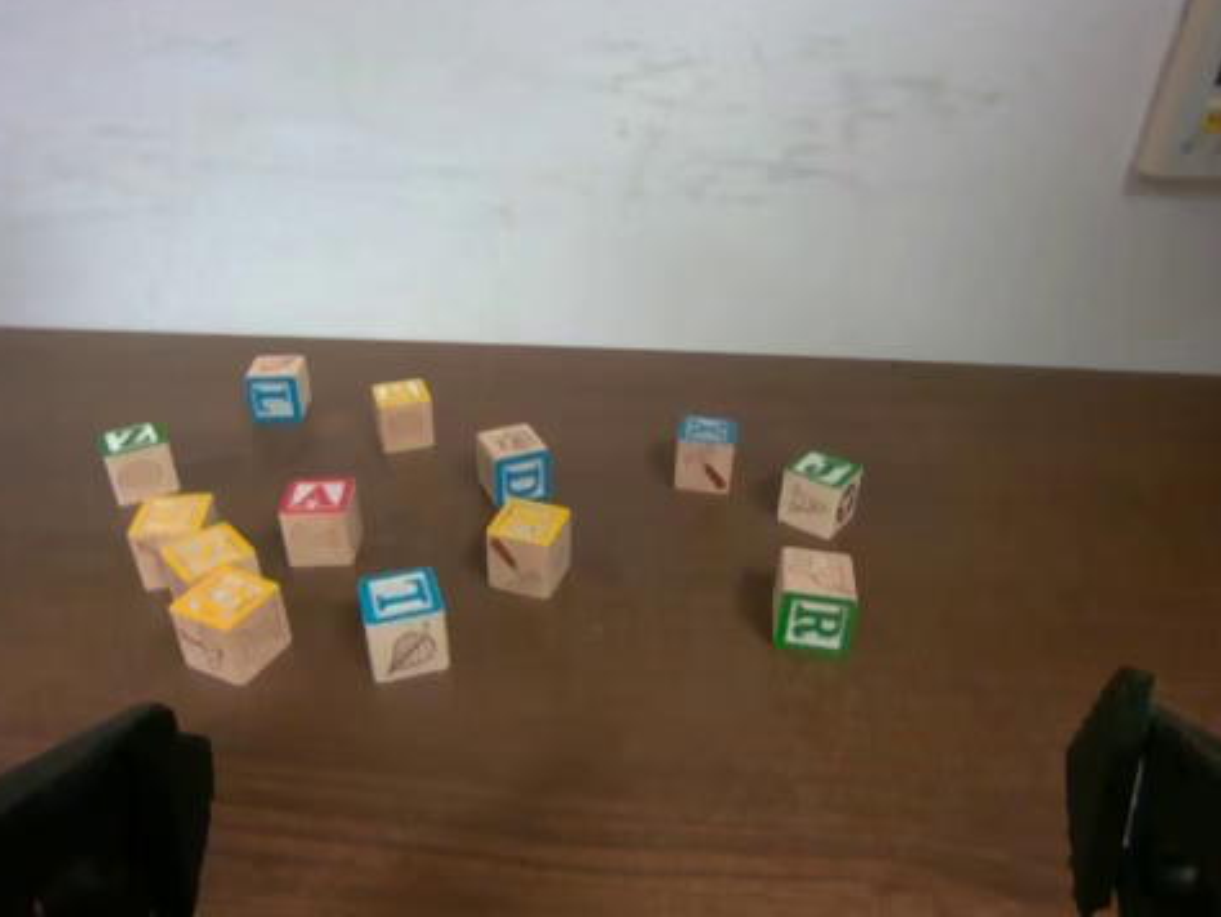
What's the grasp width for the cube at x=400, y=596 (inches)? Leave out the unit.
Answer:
1.1
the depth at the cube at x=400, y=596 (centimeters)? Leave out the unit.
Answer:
32.9
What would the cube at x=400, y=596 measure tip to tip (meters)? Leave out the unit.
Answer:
0.041
